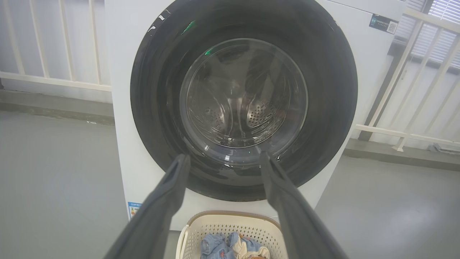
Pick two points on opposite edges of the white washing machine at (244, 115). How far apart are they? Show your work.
Actual span ≈ 52.5 cm
Edge pixels: (114, 115), (356, 115)
Span in pixels = 356 - 114 = 242 px
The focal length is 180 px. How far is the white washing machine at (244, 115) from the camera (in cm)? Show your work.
Depth = focal length × actual span / span in pixels = 180 × 52.5 / 242 = 39.0 cm
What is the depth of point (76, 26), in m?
0.940
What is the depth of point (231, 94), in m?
0.425
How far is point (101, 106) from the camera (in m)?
1.238
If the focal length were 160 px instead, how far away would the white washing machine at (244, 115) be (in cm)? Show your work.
Depth = focal length × actual span / span in pixels = 160 × 52.5 / 242 = 34.7 cm
